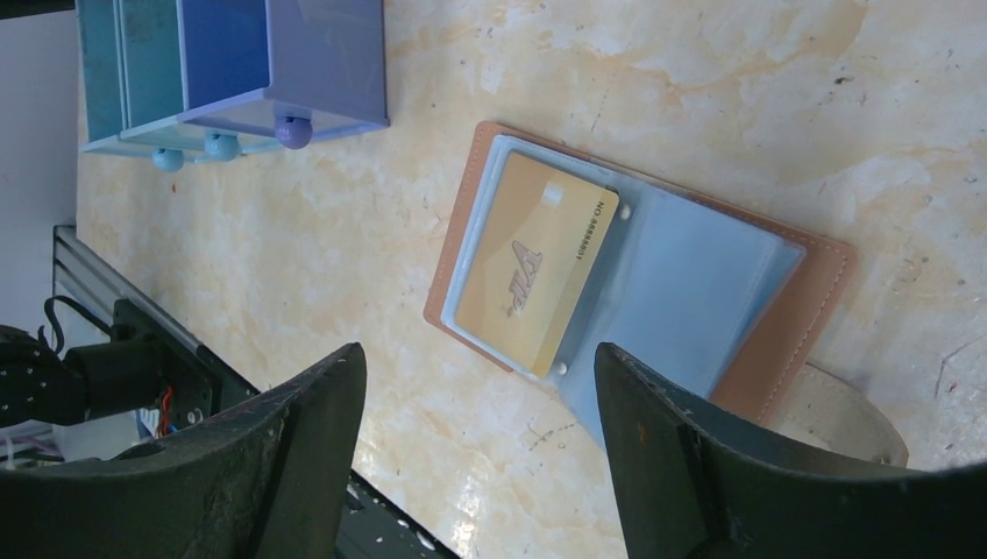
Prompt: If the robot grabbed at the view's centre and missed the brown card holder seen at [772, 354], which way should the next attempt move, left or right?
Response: Right

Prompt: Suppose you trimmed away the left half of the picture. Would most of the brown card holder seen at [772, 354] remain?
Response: Yes

